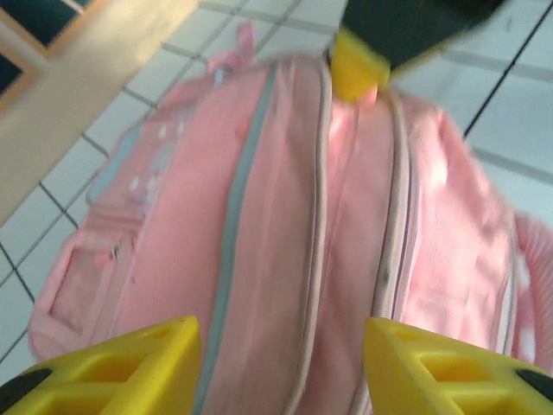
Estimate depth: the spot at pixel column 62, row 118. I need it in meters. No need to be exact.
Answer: Approx. 0.52m.
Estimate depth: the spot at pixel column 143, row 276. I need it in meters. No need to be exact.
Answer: Approx. 0.23m.
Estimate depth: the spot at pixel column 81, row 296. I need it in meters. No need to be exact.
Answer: Approx. 0.29m.
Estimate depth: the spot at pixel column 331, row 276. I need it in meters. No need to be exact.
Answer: Approx. 0.16m.
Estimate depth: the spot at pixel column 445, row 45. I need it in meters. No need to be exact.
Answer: Approx. 0.15m.
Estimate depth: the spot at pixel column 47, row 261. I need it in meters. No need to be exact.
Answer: Approx. 0.45m.
